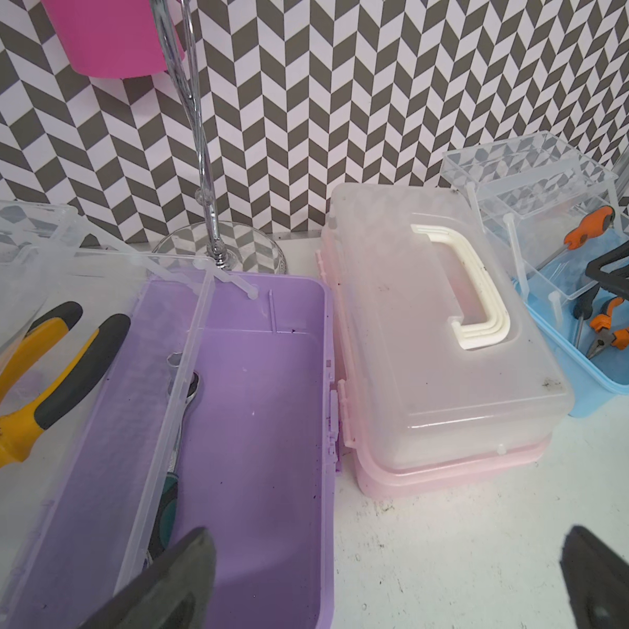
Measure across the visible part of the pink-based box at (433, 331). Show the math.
Real size: about 16.4 cm
Edge pixels: (335, 345), (530, 318)
Size in pixels = sqrt((530 - 335)^2 + (345 - 318)^2) = 197 px
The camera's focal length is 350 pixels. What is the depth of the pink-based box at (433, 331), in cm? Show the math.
Distance from the camera = focal length * real size / size in pixels = 350 * 16.4 / 197 = 29.1 cm
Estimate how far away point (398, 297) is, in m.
0.28
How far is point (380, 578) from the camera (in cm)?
27.1
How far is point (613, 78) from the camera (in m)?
0.52
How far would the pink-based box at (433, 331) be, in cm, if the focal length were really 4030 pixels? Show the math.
Distance from the camera = focal length * real size / size in pixels = 4030 * 16.4 / 197 = 335.5 cm
